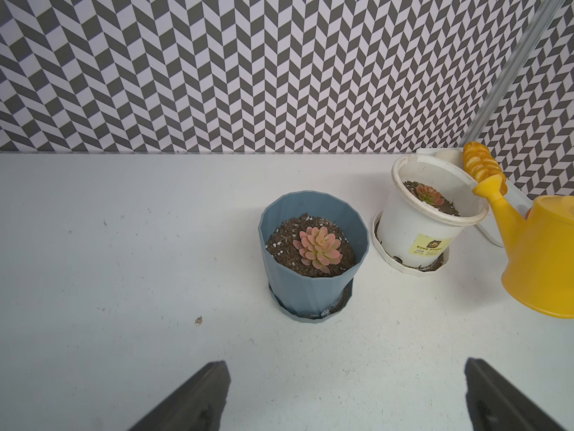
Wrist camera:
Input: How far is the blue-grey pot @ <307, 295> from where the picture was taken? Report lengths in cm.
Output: 31
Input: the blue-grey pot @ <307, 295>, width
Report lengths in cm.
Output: 14
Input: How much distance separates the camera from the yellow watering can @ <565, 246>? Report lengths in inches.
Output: 11
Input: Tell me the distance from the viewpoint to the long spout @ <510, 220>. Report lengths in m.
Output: 0.34
